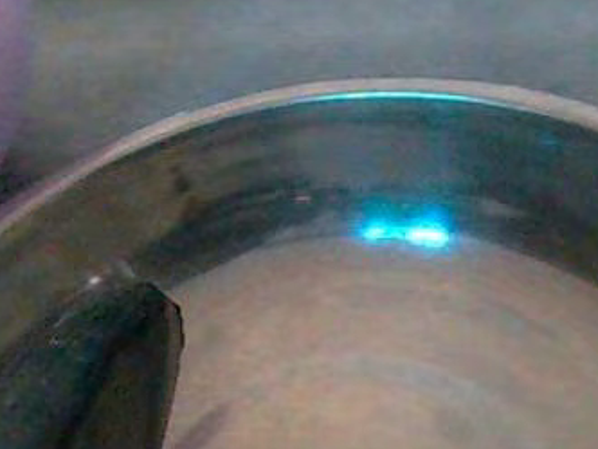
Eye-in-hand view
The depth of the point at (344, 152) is 14.7 centimeters.
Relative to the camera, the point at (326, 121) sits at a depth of 14.4 centimeters.
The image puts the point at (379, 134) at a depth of 14.4 centimeters.
